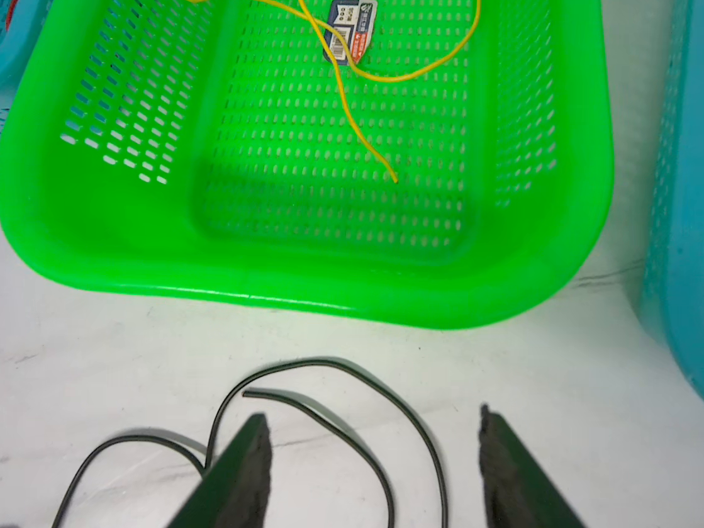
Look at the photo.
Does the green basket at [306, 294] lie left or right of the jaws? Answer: left
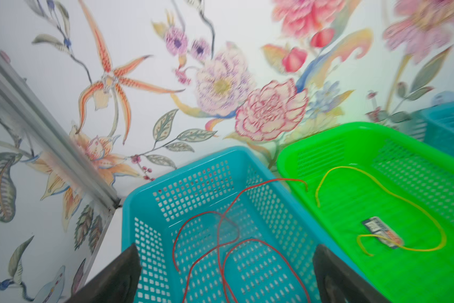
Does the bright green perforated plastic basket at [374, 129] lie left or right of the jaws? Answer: right
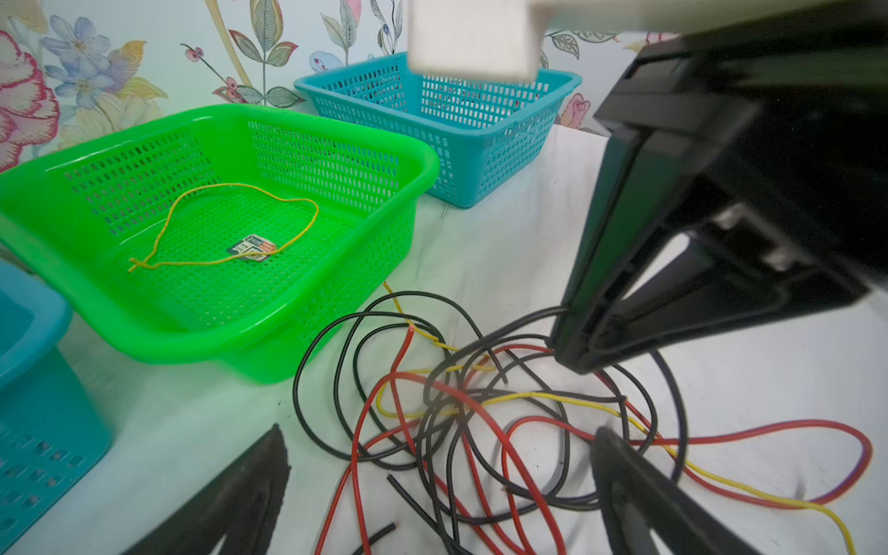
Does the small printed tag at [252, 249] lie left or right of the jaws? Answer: left
